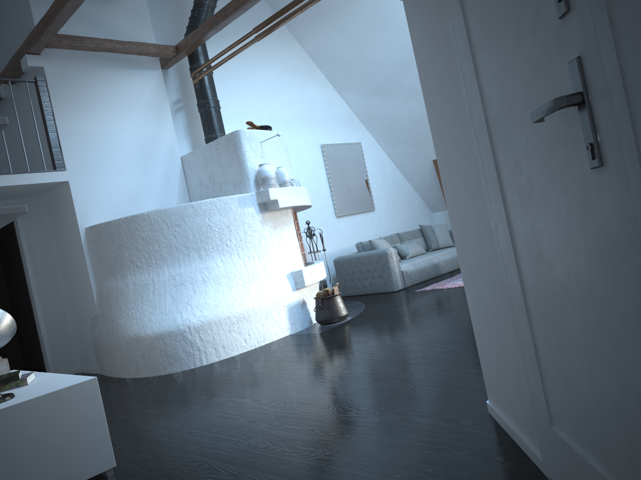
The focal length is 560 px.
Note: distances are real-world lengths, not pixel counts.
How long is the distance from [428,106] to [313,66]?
6954mm

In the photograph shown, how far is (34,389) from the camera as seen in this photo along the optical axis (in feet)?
9.38

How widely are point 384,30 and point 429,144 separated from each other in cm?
218

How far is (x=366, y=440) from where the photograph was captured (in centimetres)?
256

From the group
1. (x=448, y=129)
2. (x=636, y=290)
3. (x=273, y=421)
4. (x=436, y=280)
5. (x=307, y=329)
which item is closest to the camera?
(x=636, y=290)

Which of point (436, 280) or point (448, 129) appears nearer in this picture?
point (448, 129)

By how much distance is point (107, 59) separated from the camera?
6419 mm

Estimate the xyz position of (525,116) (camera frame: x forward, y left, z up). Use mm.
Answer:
(1409, -520, 314)

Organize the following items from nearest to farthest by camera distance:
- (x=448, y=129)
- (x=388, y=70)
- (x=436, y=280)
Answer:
(x=448, y=129) → (x=436, y=280) → (x=388, y=70)

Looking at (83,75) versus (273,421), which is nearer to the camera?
(273,421)

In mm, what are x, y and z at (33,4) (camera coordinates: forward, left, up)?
(5923, 3062, 2521)

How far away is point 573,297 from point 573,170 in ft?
1.10

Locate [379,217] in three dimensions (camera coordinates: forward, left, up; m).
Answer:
(9.66, -1.02, 0.39)

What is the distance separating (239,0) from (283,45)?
2918mm

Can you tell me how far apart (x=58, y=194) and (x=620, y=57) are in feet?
20.5

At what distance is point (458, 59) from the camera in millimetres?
1869

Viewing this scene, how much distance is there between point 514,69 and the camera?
141 centimetres

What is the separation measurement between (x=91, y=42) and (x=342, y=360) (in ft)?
14.5

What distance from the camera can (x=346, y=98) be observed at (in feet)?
30.9

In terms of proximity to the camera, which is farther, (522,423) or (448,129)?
(448,129)

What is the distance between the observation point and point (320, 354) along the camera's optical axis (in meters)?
4.64

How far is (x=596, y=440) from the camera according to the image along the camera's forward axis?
1404 millimetres

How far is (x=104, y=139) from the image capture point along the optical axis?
20.5ft
